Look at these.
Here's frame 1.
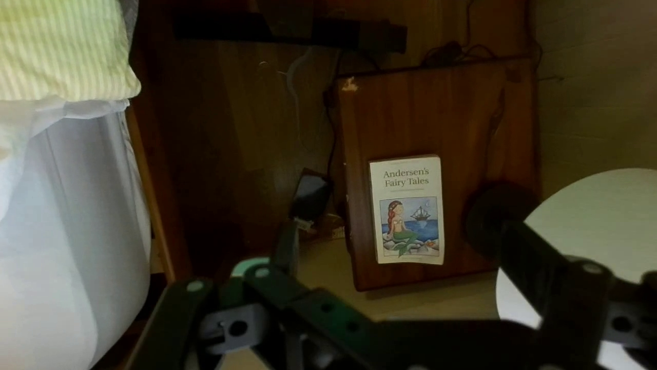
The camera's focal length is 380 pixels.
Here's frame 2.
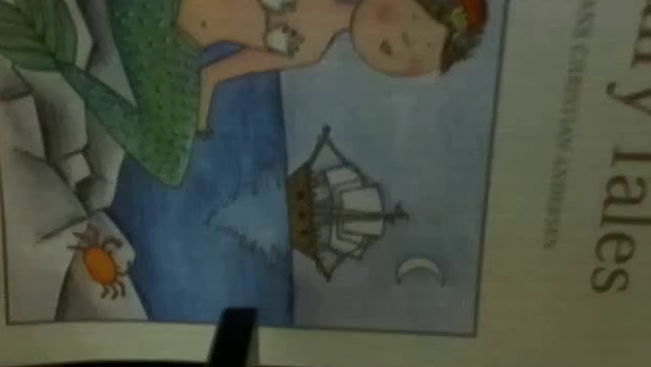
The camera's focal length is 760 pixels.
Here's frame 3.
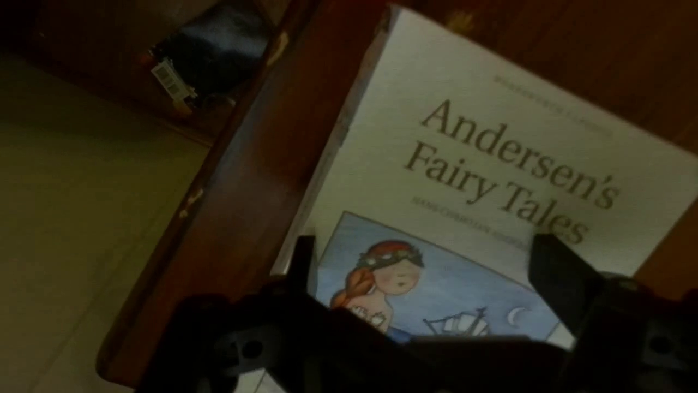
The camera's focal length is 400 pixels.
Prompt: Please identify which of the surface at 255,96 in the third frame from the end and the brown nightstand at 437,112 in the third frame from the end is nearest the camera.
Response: brown nightstand at 437,112 in the third frame from the end

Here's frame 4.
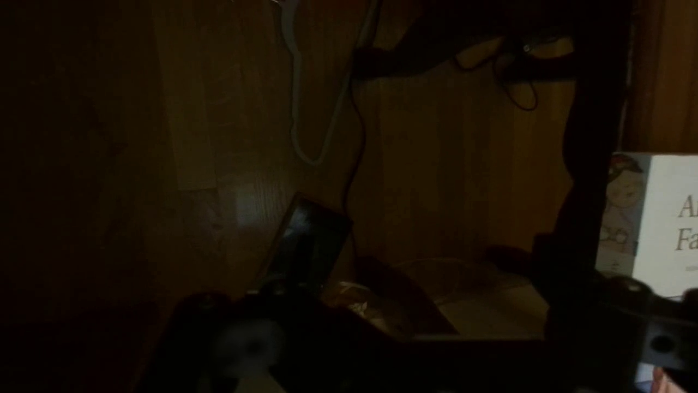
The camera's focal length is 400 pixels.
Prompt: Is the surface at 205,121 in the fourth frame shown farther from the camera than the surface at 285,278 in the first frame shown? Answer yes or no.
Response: Yes.

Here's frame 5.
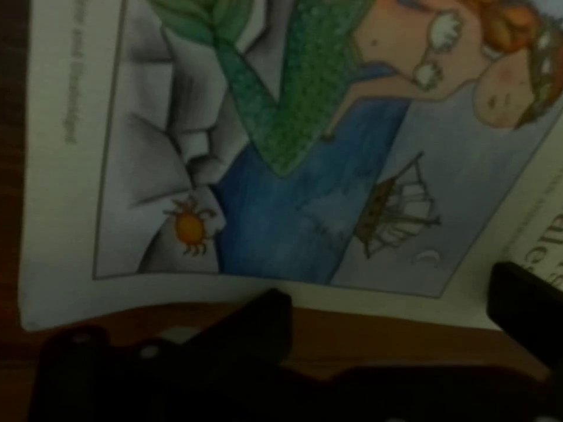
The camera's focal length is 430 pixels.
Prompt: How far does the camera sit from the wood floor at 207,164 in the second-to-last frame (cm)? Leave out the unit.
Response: 64.0

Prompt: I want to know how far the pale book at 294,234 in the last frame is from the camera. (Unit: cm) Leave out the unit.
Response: 12.9

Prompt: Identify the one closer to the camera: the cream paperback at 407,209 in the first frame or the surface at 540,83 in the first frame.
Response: cream paperback at 407,209 in the first frame

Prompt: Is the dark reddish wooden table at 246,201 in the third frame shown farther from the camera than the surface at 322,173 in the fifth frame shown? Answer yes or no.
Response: Yes.

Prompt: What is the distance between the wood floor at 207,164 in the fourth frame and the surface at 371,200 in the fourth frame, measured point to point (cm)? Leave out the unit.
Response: 29.2

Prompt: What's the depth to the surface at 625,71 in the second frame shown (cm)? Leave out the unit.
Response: 15.0

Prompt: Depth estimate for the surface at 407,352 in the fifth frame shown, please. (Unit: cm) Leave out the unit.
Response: 19.0

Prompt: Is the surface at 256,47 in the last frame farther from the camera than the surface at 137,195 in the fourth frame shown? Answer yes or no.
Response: No.

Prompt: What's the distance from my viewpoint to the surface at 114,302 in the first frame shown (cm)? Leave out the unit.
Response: 56.4

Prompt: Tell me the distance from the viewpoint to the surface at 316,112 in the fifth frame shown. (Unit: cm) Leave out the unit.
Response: 10.9

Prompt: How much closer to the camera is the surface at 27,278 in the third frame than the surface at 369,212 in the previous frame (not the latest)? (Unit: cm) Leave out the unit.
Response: 43.3

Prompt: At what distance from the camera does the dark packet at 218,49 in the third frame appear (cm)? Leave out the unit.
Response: 61.5

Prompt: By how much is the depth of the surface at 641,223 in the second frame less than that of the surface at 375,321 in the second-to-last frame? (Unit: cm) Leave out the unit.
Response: 56.9

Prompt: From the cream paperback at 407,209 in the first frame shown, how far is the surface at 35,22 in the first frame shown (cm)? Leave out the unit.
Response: 58.2

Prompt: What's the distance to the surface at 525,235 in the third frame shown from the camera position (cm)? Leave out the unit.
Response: 16.0

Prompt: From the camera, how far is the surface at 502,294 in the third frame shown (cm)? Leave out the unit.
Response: 16.9

